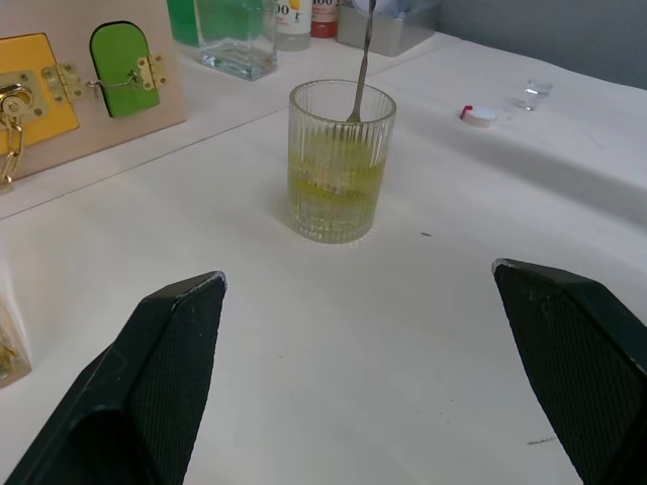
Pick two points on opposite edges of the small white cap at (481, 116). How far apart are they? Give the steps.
Real size: about 3.8 cm
Edge pixels: (462, 111), (495, 120)
Apparent size = sqrt((495 - 462)^2 + (120 - 111)^2) = 34 px
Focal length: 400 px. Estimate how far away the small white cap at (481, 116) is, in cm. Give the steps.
Distance = focal length * real size / apparent size = 400 * 3.8 / 34 = 44.7 cm
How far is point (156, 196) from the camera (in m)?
0.314
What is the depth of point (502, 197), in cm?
34.5
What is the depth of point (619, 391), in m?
0.060
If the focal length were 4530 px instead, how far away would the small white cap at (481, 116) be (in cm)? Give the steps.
Distance = focal length * real size / apparent size = 4530 * 3.8 / 34 = 506.3 cm
